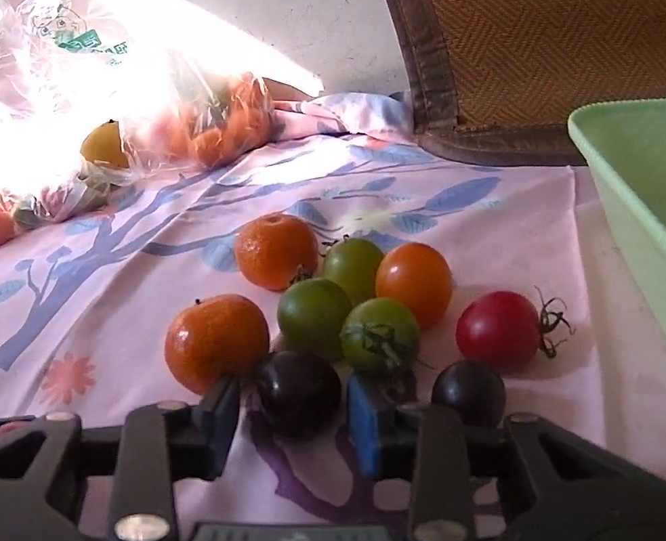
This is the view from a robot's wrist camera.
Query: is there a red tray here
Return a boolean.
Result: False
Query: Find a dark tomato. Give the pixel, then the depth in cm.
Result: (297,391), 15 cm
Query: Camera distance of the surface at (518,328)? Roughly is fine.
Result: Roughly 15 cm.
